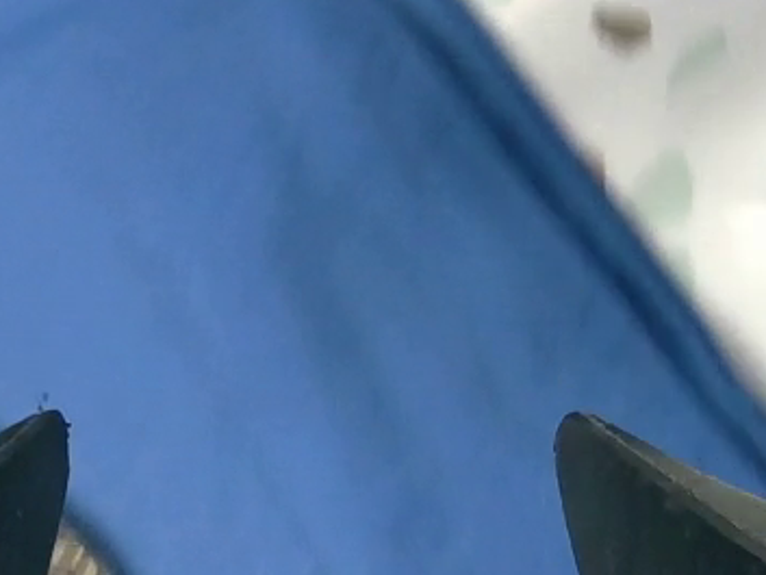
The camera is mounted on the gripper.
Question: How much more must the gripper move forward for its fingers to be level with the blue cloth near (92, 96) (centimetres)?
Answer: 12.1cm.

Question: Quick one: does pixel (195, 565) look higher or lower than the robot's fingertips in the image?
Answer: Lower.

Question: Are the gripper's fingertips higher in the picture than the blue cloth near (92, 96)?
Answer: No.

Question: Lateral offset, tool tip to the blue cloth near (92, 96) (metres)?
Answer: Left: 0.062m.

